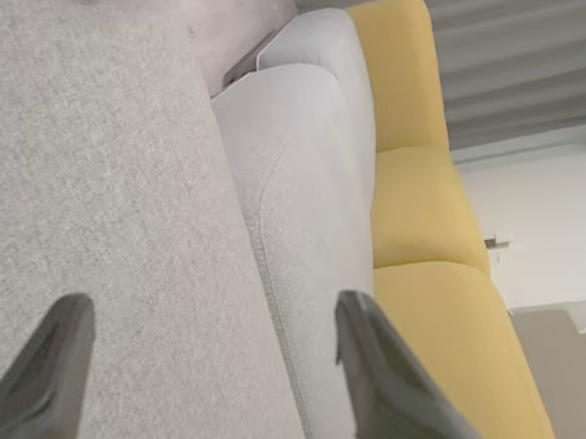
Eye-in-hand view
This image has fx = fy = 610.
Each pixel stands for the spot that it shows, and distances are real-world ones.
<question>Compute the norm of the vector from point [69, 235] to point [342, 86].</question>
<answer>Roughly 1.54 meters in a straight line.</answer>
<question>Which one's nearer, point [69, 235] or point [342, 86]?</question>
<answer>It's point [69, 235].</answer>
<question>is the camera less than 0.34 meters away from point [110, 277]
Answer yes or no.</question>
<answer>yes</answer>
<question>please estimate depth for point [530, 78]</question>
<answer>The depth is 3.67 meters.</answer>
